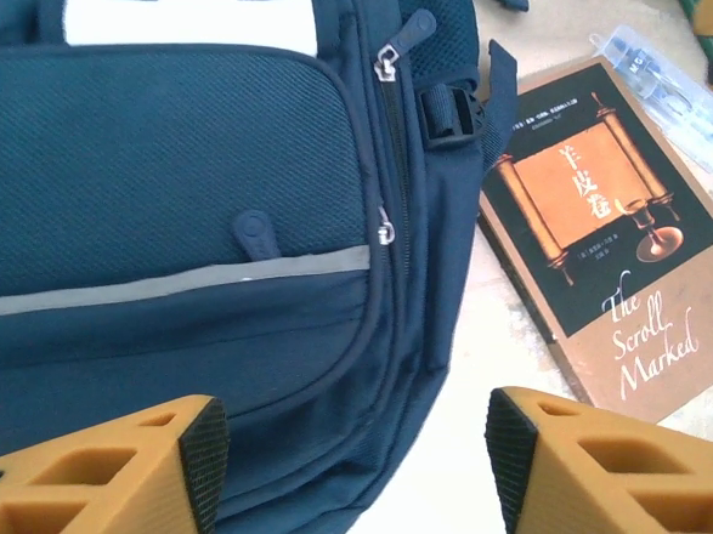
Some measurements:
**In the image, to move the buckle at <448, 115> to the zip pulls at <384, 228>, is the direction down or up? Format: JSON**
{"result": "down"}

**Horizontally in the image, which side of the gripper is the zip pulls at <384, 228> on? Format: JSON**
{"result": "right"}

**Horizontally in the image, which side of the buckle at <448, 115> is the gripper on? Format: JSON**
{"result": "left"}

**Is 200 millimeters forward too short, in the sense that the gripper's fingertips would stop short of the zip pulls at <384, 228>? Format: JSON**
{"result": false}

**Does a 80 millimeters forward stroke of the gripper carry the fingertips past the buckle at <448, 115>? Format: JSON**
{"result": false}

